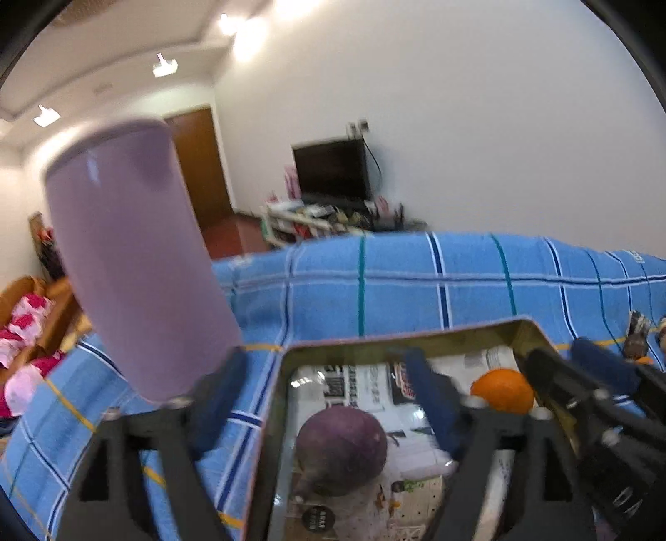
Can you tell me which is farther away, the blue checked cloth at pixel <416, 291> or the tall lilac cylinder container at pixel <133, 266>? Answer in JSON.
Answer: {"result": "blue checked cloth"}
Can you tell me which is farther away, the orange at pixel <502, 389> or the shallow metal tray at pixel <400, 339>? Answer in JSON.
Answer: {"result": "shallow metal tray"}
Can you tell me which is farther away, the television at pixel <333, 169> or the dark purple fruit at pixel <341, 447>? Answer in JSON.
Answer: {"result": "television"}
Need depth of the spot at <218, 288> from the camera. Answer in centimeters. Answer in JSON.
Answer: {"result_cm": 21.8}
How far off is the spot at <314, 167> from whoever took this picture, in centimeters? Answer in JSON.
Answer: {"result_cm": 179.0}
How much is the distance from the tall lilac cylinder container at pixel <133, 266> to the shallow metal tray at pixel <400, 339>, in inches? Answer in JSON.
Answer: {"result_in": 7.3}
